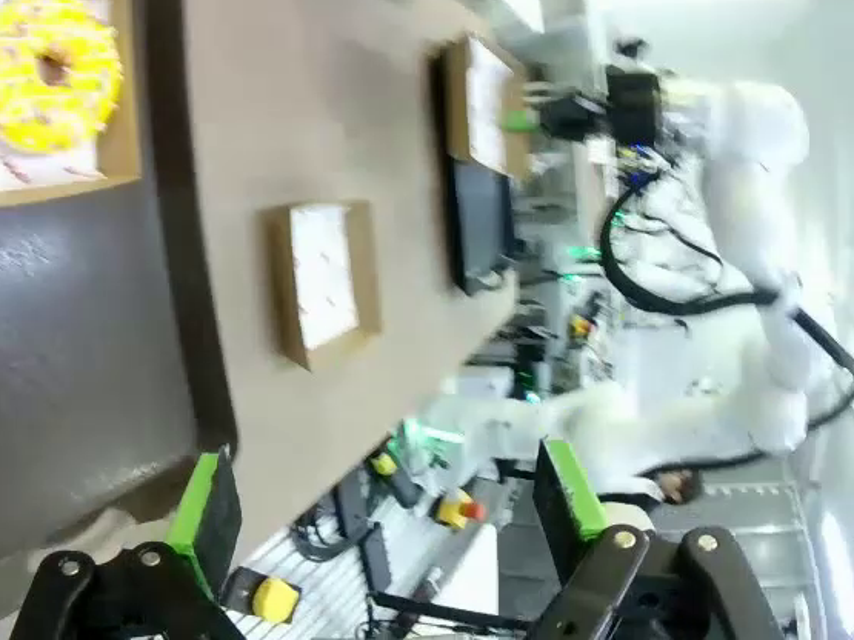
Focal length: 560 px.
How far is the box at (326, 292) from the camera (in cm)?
52.8
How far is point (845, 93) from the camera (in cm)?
267.9
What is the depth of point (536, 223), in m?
2.790
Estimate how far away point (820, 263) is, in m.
3.309
